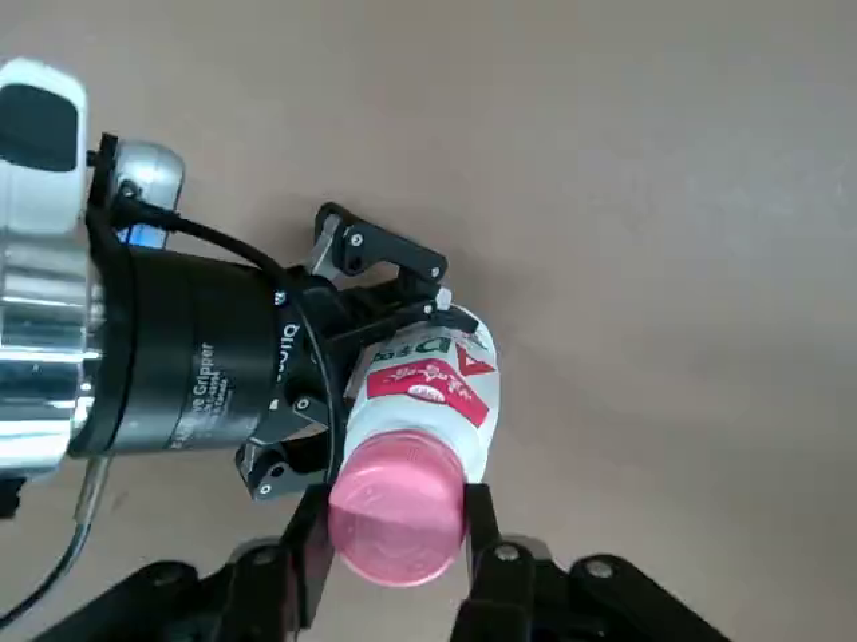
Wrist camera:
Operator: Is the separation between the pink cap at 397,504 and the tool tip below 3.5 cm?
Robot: yes
